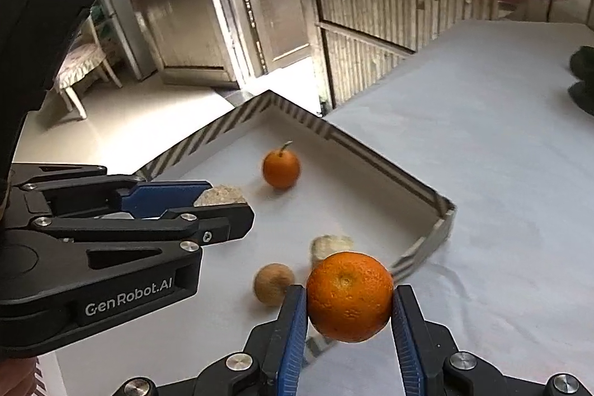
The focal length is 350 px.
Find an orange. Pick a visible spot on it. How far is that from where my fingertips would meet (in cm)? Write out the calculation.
Where the fingertips would meet: pixel (346, 303), depth ≈ 12.9 cm
Orange: pixel (349, 304), depth ≈ 11.0 cm
Ahead = object depth − fingertip depth = 11.0 − 12.9 = -1.9 cm
Right of the fingertips ≈ 0.1 cm
Down from the fingertips ≈ -0.5 cm
Total distance = √(ahead² + right² + down²) = √((-1.9)² + 0.1² + (-0.5)²) = 2.0 cm
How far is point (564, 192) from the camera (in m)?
0.253
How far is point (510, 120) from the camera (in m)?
0.315
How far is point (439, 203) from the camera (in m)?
0.225
